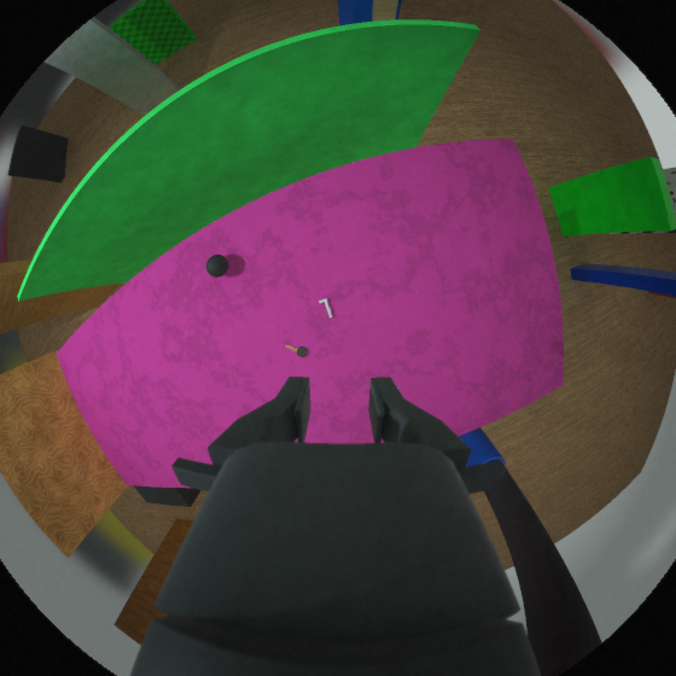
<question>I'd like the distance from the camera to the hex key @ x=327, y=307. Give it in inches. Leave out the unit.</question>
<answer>16.0</answer>
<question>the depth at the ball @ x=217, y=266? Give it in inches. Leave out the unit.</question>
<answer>14.4</answer>
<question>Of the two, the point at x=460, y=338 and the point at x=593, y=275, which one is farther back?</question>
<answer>point at x=593, y=275</answer>
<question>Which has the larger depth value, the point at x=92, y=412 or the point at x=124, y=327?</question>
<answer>point at x=92, y=412</answer>
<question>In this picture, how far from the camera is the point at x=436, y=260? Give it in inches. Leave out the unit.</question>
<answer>15.1</answer>
